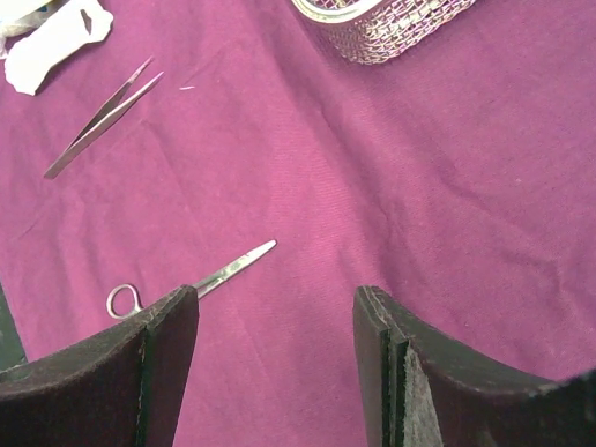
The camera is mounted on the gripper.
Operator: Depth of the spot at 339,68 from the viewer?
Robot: 10.6 in.
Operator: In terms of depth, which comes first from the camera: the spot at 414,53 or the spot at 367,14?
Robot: The spot at 367,14.
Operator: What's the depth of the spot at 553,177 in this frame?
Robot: 8.6 in.
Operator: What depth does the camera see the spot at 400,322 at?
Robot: 4.1 in.
